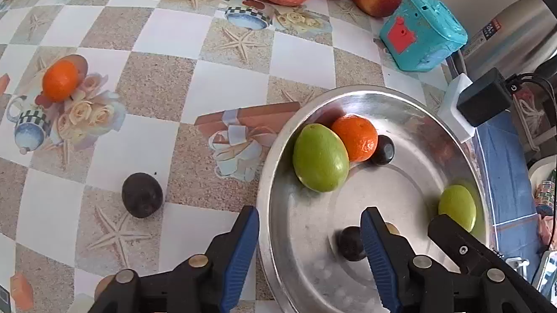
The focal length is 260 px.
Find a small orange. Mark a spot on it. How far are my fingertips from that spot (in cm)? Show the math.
Where the fingertips would meet: at (306, 210), depth: about 13.1 cm
Small orange: at (355, 131), depth: about 19.7 cm
Forward = object depth - fingertip depth = 19.7 - 13.1 = 6.6 cm
Right of the fingertips: about 3.7 cm
Down from the fingertips: about -4.4 cm
Total distance = sqrt(forward^2 + right^2 + down^2) = sqrt(6.6^2 + 3.7^2 + (-4.4)^2) = 8.8 cm
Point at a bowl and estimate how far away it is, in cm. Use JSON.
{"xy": [327, 294], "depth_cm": 16.8}
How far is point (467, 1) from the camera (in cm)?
39.0
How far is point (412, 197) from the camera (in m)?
0.233
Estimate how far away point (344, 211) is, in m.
0.202
